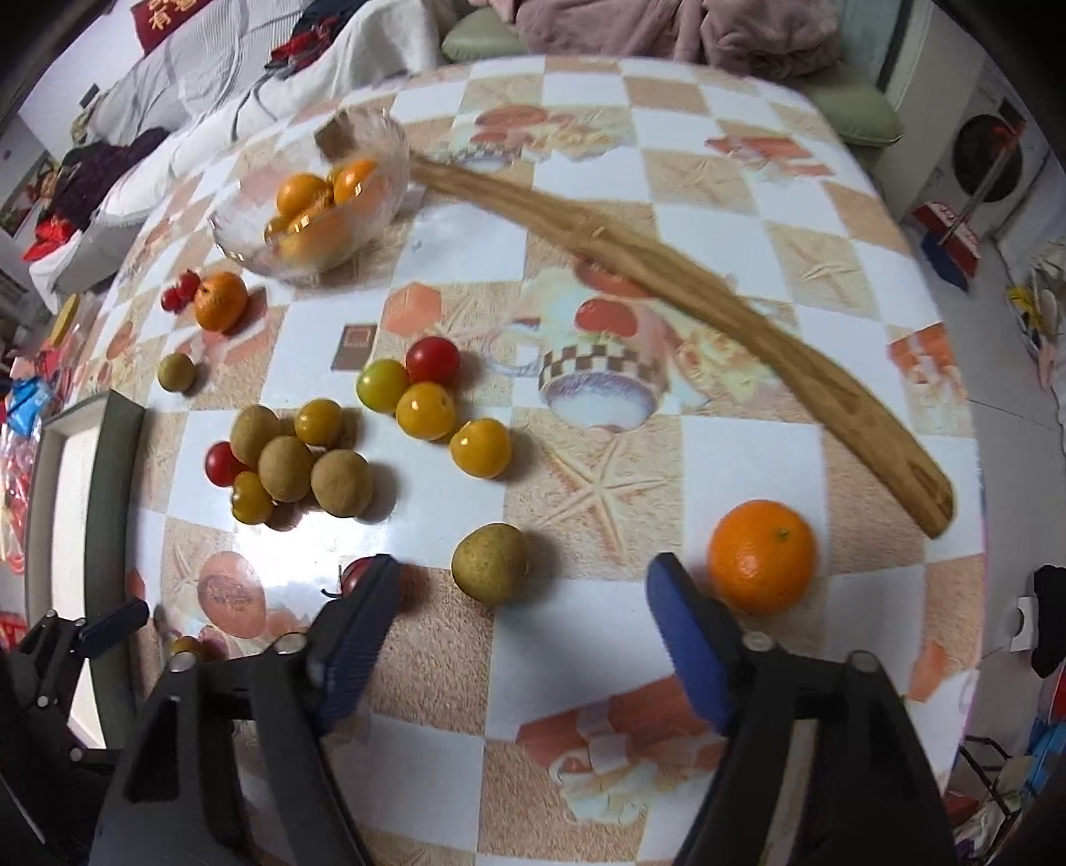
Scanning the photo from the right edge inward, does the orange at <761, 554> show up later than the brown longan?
no
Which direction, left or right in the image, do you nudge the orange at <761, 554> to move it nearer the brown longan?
left
